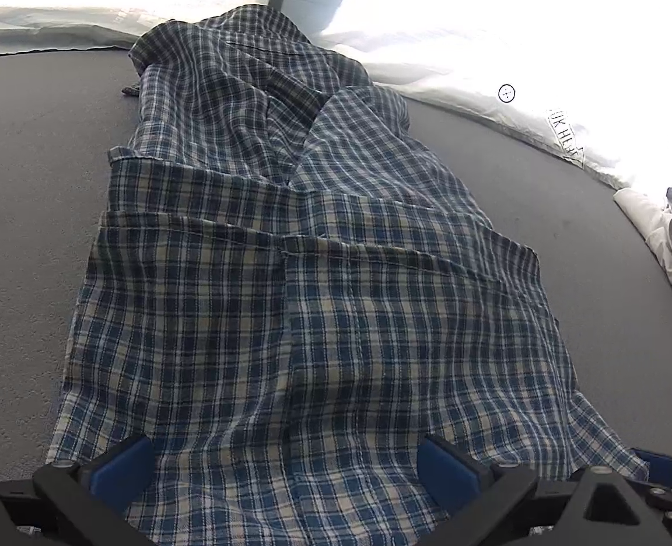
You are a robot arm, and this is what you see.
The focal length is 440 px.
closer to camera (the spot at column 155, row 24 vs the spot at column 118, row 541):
spot at column 118, row 541
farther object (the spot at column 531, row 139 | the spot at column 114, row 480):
spot at column 531, row 139
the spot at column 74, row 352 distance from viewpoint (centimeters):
13.5
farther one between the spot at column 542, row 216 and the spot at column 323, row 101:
spot at column 542, row 216
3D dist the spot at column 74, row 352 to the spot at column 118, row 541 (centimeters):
9.9
